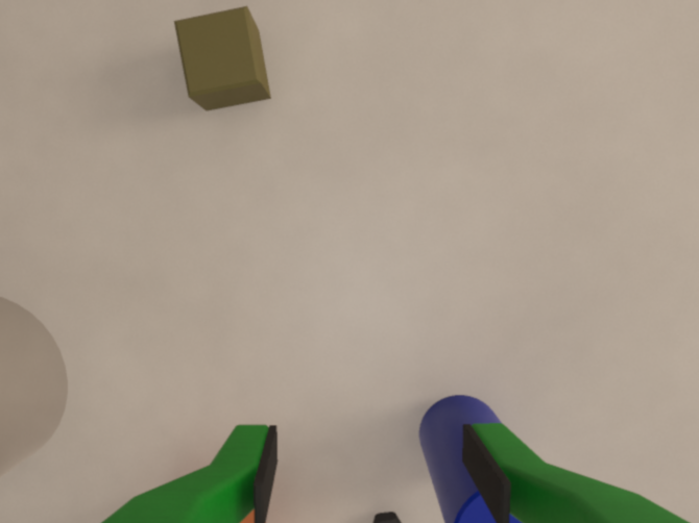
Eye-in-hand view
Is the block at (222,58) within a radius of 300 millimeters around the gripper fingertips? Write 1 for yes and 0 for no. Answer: 1
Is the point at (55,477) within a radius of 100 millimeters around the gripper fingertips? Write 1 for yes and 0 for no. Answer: 0
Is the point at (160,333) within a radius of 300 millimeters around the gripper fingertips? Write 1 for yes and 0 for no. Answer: 1
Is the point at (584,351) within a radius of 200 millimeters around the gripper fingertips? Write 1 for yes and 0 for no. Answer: 1
